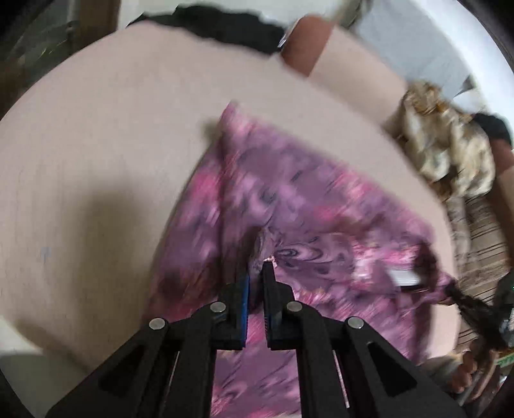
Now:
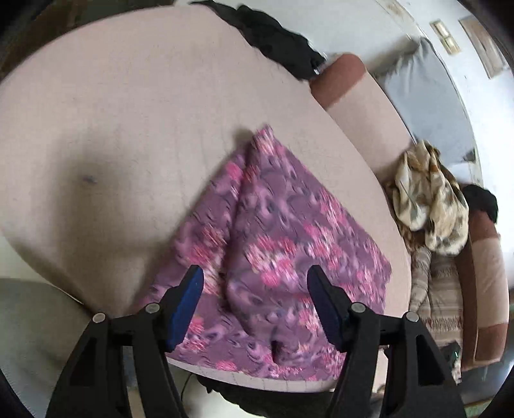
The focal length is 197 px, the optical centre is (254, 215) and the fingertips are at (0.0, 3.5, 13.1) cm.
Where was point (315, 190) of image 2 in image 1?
[322, 161]
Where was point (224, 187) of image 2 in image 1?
[199, 196]
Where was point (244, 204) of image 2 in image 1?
[228, 206]
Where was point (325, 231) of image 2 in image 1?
[347, 207]
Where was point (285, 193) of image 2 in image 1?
[284, 173]
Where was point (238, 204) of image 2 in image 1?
[221, 209]
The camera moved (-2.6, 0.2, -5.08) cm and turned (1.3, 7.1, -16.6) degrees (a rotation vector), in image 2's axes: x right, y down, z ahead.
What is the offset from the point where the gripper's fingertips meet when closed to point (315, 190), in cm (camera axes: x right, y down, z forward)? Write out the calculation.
Match in image 1: (322, 161)
Lens distortion: too large to triangulate
Depth ~ 25.8 cm
Right of the camera ~ 8.3 cm
Down from the camera ~ -3.3 cm
Offset = (right, down, depth) - fingertips = (8.3, -3.3, 25.8) - (0.0, 3.5, 13.1) = (8.3, -6.8, 12.7) cm
Would closing now pinch that exact spot? no
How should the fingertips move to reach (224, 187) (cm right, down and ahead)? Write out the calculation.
Match in image 1: (199, 196)
Lens distortion: small
Corrected for the turn = (199, 196) rotated by (-1.3, -7.1, 16.6) degrees = (180, 181)
Disparity in x = 180 - 224 = -44 px
Pixels from centre = 180 - 254 = -74 px
Depth = (focal length * move right - pixels from centre * move ahead) / disparity = (197 * (-2.6) - (-74) * (-5.08)) / (-44) = (-512.2 - 375.92) / (-44) = -888.12 / (-44) = 20.2 cm
Right of the camera = (x - centre x) * depth / focal length = (224 - 254) * 20.2 / 197 = -3.1 cm
Down from the camera = (y - centre y) * depth / focal length = (187 - 215) * 20.2 / 197 = -2.9 cm
Offset = (right, down, depth) - fingertips = (-3.1, -2.9, 20.2) - (0.0, 3.5, 13.1) = (-3.1, -6.4, 7.1) cm
Would closing now pinch that exact spot? no
